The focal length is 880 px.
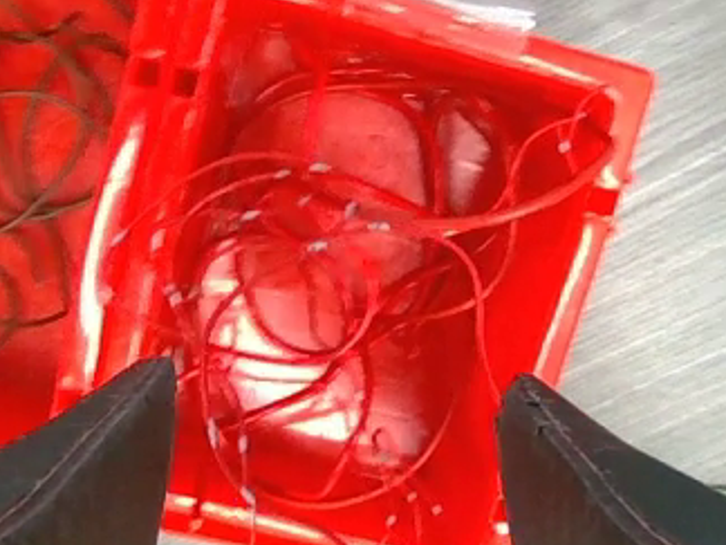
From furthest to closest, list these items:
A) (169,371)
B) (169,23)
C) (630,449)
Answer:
(169,23), (169,371), (630,449)

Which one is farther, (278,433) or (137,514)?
(278,433)

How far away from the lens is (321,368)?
0.311 metres

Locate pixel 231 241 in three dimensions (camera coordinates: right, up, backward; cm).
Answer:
(-4.5, 1.1, -30.0)

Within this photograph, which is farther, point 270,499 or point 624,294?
point 624,294

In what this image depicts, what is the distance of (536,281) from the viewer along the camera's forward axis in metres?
0.241

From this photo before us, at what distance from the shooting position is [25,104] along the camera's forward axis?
0.948ft

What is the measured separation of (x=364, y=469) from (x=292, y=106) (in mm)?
129

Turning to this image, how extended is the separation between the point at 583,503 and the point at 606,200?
0.145m

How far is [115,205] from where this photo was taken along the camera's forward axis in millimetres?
222

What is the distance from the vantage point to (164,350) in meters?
0.281

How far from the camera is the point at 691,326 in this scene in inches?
12.45

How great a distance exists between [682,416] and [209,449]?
17.1 cm

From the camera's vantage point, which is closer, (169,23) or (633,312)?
(169,23)

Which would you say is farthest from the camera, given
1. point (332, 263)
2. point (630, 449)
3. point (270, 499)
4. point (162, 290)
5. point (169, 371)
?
point (332, 263)

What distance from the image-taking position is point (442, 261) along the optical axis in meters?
0.298

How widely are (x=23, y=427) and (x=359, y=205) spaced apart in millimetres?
132

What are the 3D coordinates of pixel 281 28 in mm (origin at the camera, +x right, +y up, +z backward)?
(-22, 66, -239)

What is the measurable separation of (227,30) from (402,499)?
0.163 metres

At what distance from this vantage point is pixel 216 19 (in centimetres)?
21.5

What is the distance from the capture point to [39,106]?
289 mm

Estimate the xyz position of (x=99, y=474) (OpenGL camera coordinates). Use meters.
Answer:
(-0.031, -0.024, -0.104)

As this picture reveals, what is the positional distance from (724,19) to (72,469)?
275 millimetres
